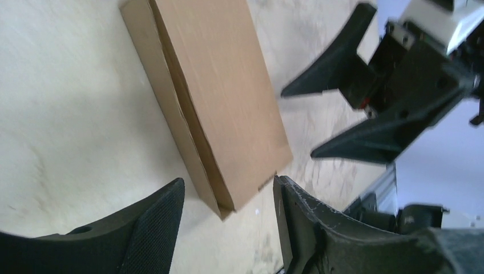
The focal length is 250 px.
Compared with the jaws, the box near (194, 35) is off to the left.
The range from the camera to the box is 17.5 cm.
